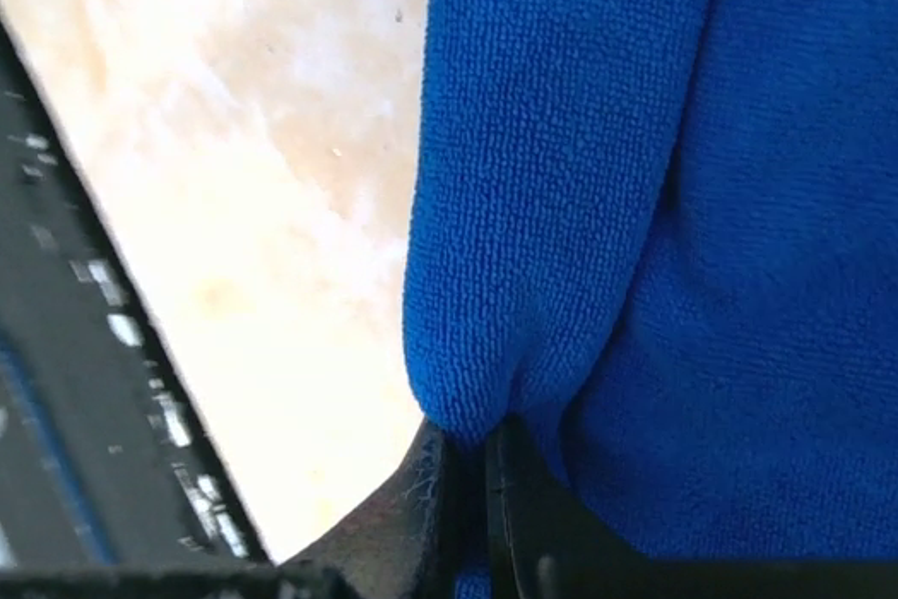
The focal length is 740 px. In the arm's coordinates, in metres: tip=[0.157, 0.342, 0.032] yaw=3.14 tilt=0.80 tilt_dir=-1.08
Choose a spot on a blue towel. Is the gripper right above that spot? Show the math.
Blue towel: at (818, 260)
Where the gripper would land: (508, 411)
Error right in the image ≈ 0.060 m
Error up in the image ≈ 0.035 m
Image right, in the arm's axes = (cos(yaw), sin(yaw)) = (cos(3.14), sin(3.14)) = (-1.000, 0.002)
Image up, in the arm's axes = (-sin(yaw), cos(yaw)) = (-0.002, -1.000)
Move = error right * image right + error up * image up = 0.060 * (-1.000, 0.002) + 0.035 * (-0.002, -1.000) = (-0.060, -0.035) m
Target = tip + move = (0.157, 0.342) + (-0.060, -0.035) = (0.097, 0.307) m
Distance to move = sqrt((-0.060)^2 + (-0.035)^2) = 0.069 m
Lined up (within 0.02 m)? 0.069 >= 0.02, so no
